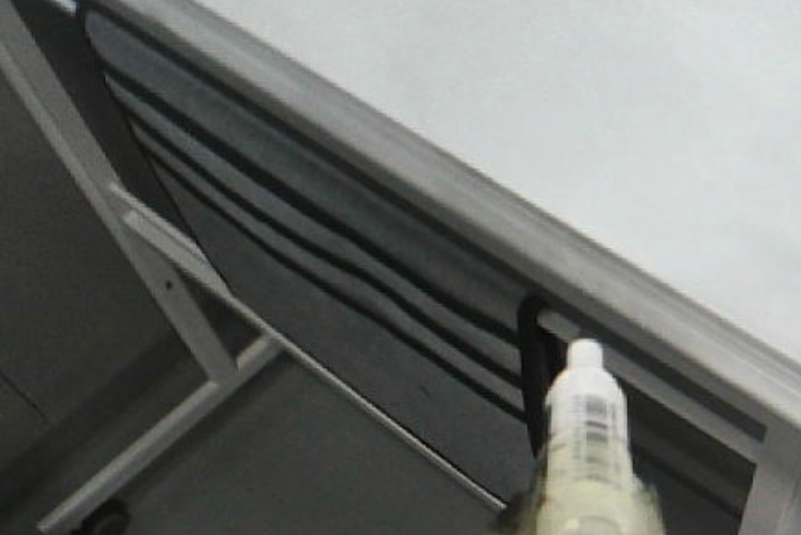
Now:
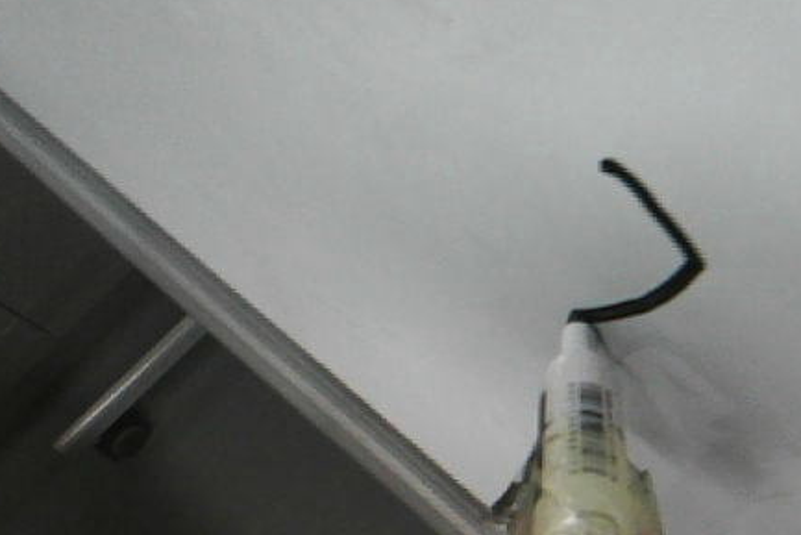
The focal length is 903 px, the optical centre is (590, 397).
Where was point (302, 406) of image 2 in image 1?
[435, 193]
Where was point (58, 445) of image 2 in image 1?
[42, 527]
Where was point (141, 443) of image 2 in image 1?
[120, 532]
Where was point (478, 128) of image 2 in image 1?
out of view
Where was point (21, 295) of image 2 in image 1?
[30, 377]
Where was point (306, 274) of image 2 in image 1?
[455, 83]
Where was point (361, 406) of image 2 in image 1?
[482, 181]
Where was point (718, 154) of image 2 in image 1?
out of view
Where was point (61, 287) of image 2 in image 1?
[68, 375]
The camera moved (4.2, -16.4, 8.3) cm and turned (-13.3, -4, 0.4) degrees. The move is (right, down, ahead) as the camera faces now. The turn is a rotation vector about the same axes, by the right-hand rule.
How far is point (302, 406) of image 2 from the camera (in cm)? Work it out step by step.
Match in image 1: (435, 193)
Lens distortion: small
Without the rotation = (435, 193) rotated by (13.3, 4, -0.4) degrees = (487, -40)
Shift in y = -40 - 406 = -446 px
Pixels from centre = -40 - 397 = -437 px
Depth = (focal length * move down - pixels from centre * move ahead) / shift = (903 * (-16.4) - (-437) * 8.3) / (-446) = (-14809.2 - (-3627.1)) / (-446) = -11182.1 / (-446) = 25.1 cm
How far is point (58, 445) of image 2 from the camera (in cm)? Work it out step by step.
Match in image 1: (42, 527)
Lens distortion: small
Without the rotation = (42, 527) rotated by (13.3, 4, -0.4) degrees = (128, 319)
Shift in y = 319 - 445 = -126 px
Pixels from centre = 319 - 397 = -78 px
Depth = (focal length * move down - pixels from centre * move ahead) / shift = (903 * (-16.4) - (-78) * 8.3) / (-126) = (-14809.2 - (-647.4)) / (-126) = -14161.8 / (-126) = 112.4 cm
